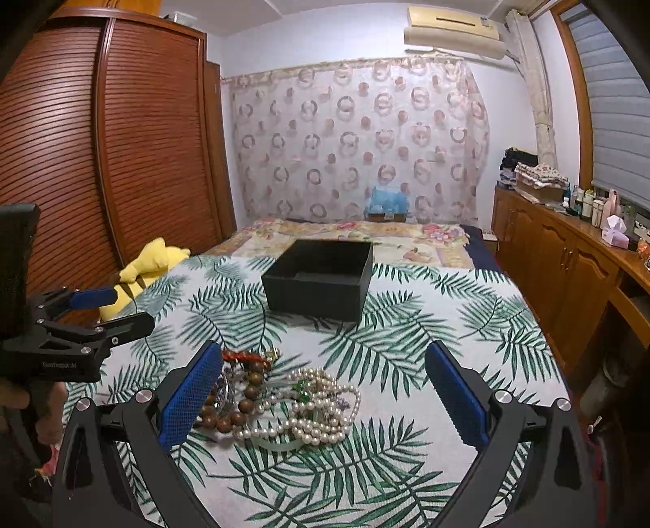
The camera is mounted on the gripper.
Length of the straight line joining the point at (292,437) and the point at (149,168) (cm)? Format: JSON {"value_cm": 121.3}
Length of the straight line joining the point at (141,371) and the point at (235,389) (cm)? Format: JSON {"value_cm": 14.7}
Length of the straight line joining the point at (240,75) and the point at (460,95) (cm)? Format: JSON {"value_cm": 199.9}
